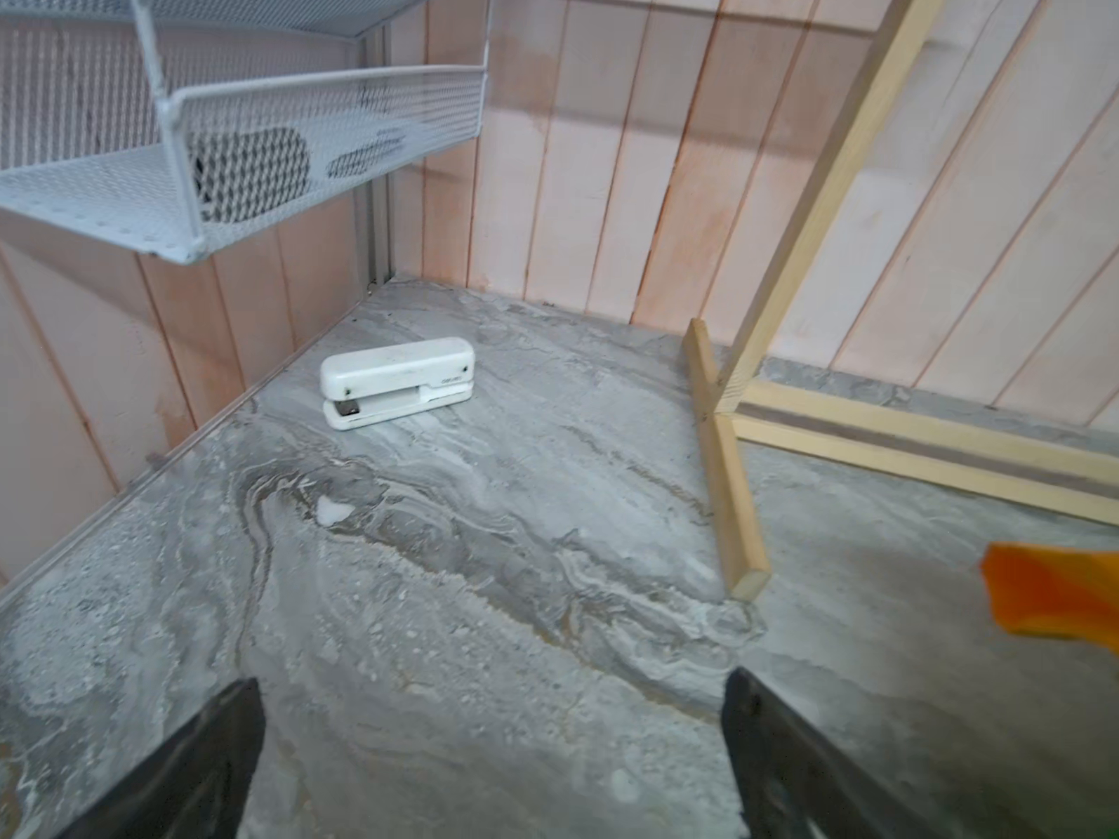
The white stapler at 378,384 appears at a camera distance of 0.302 meters.
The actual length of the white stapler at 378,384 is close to 0.100 meters.
